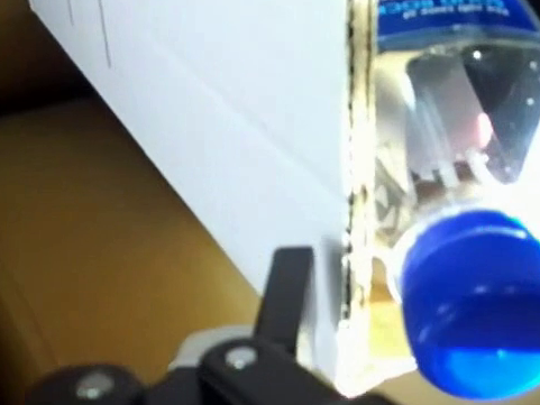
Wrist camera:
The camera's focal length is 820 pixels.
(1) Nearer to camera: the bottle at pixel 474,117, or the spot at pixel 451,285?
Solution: spot at pixel 451,285
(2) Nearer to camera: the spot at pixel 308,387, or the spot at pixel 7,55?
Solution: spot at pixel 308,387
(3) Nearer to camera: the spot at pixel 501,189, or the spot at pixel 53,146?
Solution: spot at pixel 501,189
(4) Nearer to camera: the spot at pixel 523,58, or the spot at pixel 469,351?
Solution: spot at pixel 469,351
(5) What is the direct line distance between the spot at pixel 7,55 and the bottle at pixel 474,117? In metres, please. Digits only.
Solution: 0.252
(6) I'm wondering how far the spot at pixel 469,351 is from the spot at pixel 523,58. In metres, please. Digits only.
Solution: 0.070
